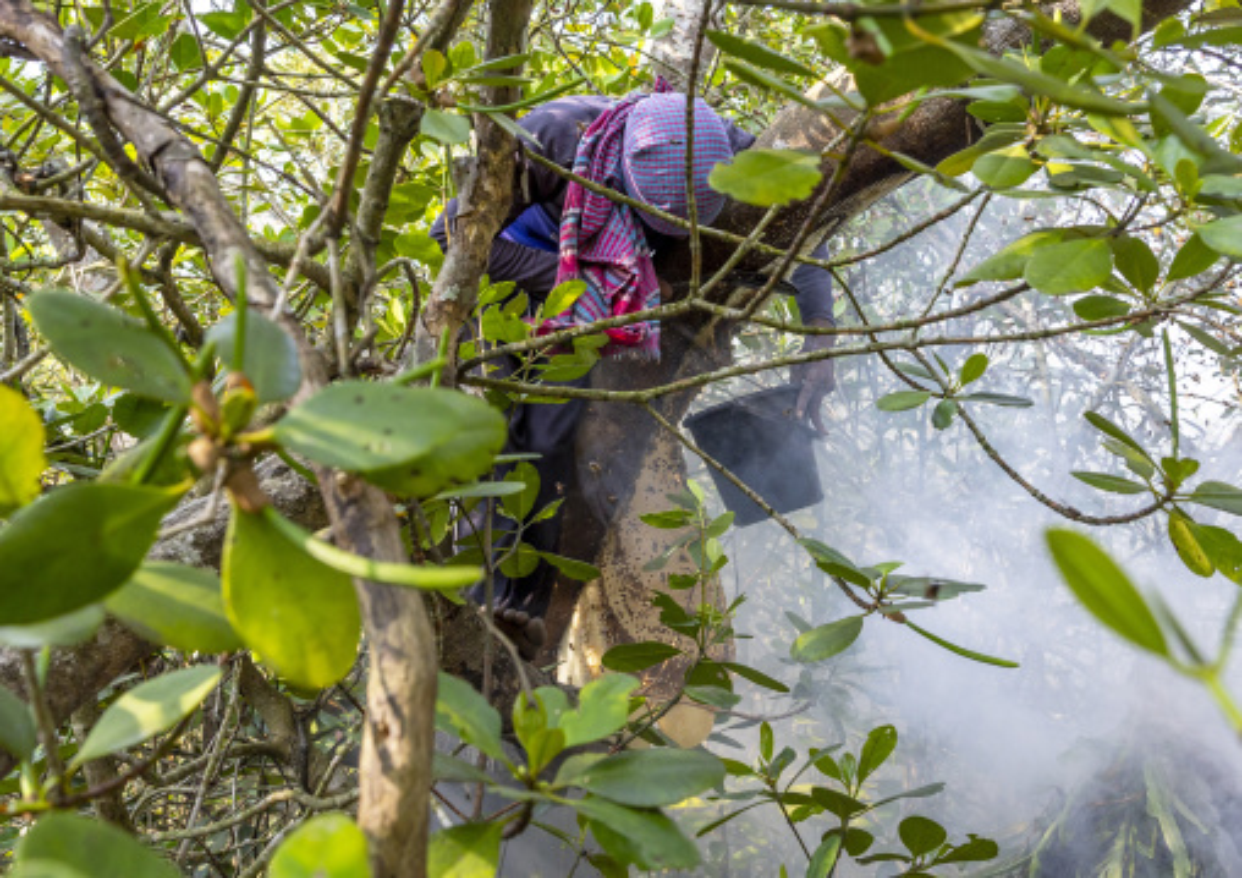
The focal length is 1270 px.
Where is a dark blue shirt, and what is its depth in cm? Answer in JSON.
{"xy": [548, 204], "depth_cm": 253.4}
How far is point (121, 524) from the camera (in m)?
0.974
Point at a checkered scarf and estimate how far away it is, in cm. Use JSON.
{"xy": [619, 226], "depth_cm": 244.7}
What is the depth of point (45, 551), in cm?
96.8
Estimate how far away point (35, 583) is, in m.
0.970
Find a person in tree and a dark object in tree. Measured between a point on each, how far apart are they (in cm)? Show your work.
Person in tree: pixel (612, 272), depth ≈ 245.0 cm
Dark object in tree: pixel (759, 453), depth ≈ 316.6 cm
Gap in the image plane ≈ 50.6 cm
Depth gap = 316.6 - 245.0 = 71.6 cm
Straight-line distance = √(gap in the image plane² + depth gap²) = √(50.6² + 71.6²) = 87.7 cm
